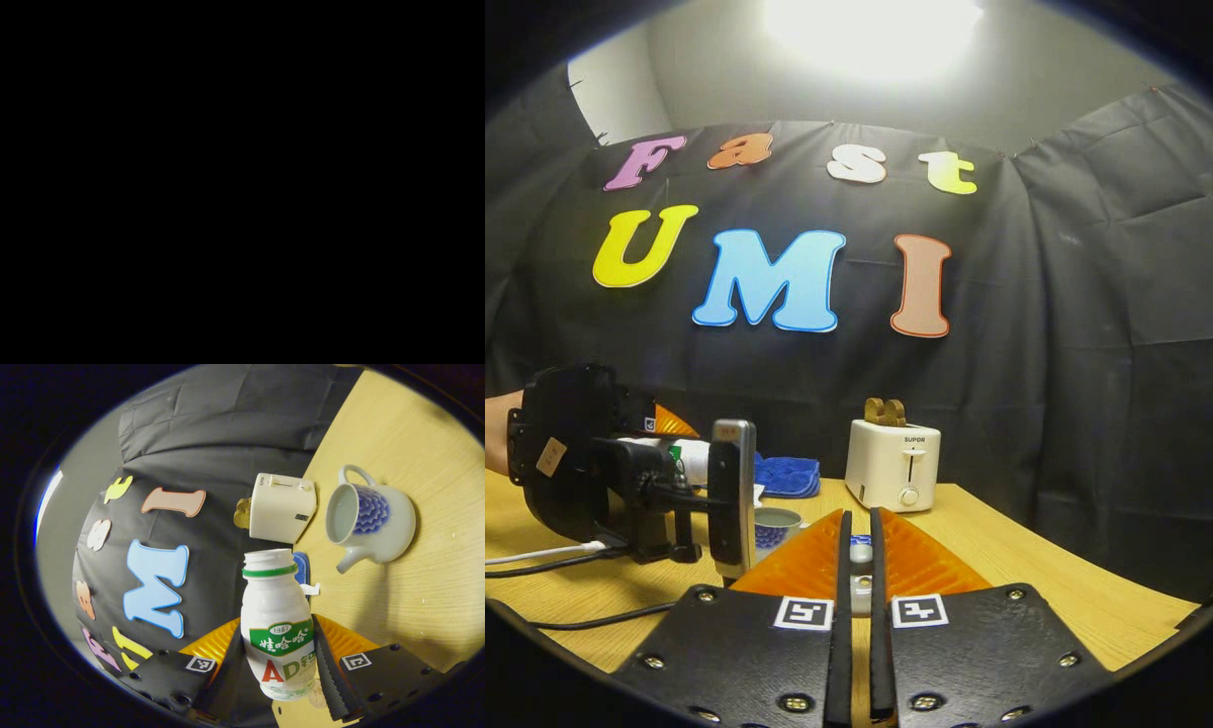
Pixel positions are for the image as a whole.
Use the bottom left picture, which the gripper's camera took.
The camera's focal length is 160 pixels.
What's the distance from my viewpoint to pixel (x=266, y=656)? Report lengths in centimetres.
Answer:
8.2 cm
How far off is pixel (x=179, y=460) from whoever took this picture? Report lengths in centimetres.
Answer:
51.0 cm
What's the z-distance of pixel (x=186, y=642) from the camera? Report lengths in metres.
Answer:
0.441 m
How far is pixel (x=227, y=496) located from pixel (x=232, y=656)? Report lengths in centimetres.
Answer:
51.1 cm
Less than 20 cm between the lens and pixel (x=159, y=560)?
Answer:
no
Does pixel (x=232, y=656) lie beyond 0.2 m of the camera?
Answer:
no
